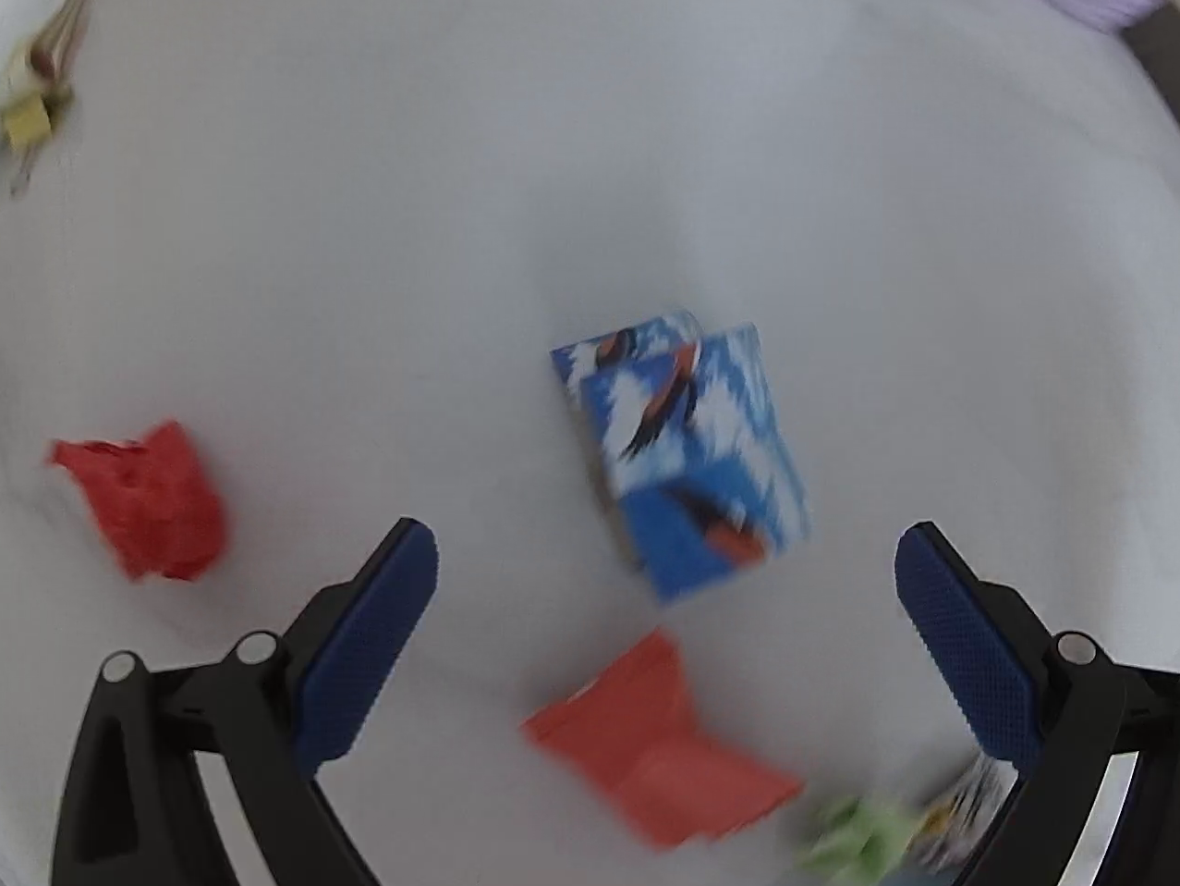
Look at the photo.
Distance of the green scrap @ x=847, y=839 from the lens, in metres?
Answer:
approximately 0.140m
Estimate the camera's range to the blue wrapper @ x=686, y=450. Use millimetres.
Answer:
approximately 139mm
